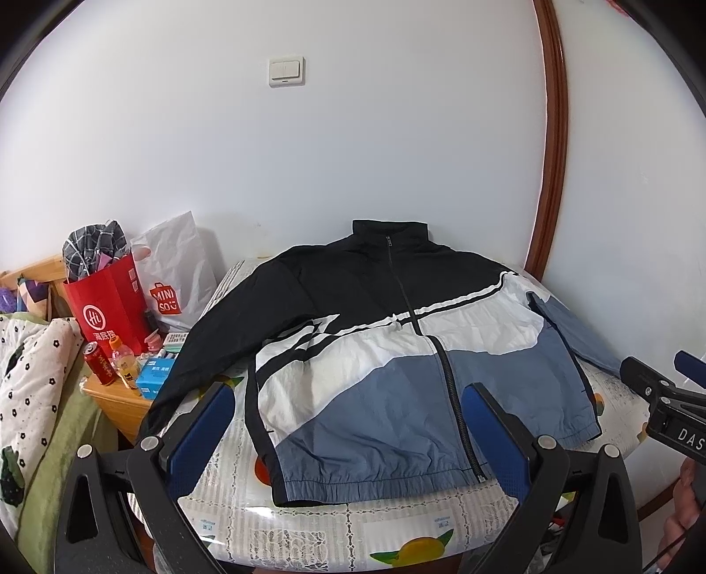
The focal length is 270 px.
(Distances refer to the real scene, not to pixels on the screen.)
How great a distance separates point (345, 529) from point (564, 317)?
64.3cm

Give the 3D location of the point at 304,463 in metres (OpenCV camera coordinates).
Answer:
(-0.046, 0.161, 0.243)

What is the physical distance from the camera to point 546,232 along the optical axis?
2.270ft

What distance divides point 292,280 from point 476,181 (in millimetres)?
577

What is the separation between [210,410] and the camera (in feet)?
0.281

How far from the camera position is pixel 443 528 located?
194 mm

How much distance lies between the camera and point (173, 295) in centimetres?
61.8

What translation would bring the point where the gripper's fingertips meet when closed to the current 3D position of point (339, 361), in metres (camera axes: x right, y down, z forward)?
(-0.012, 0.042, 0.242)

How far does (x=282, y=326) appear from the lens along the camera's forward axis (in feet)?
1.391

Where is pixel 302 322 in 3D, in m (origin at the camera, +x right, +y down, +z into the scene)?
(-0.079, 0.029, 0.461)

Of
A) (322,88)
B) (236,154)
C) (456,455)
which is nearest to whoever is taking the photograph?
(456,455)

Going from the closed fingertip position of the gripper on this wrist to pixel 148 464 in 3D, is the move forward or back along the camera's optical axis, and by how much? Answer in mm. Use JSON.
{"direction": "back", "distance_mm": 80}

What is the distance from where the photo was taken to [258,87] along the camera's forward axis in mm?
485

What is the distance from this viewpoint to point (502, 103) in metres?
0.520

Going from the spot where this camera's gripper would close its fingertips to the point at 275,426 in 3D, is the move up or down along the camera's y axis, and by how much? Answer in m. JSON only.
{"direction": "down", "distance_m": 0.097}

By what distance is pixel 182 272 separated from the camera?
0.611 meters

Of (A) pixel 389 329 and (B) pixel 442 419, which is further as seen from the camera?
(A) pixel 389 329

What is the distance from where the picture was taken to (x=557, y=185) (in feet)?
1.963

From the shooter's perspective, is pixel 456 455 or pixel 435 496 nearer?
pixel 435 496

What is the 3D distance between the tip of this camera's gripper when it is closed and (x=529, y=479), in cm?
9.5

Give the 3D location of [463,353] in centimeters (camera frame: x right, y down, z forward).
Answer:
(17.1, 7.0, 37.7)

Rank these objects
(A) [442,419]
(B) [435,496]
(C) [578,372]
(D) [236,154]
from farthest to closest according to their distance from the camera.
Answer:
(D) [236,154]
(C) [578,372]
(A) [442,419]
(B) [435,496]

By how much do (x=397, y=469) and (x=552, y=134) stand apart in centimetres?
95.6

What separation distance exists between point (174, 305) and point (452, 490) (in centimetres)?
73.6

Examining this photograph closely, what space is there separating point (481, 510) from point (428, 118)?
79.2 centimetres

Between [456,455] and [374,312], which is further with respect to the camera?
[374,312]

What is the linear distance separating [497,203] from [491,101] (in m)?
0.317
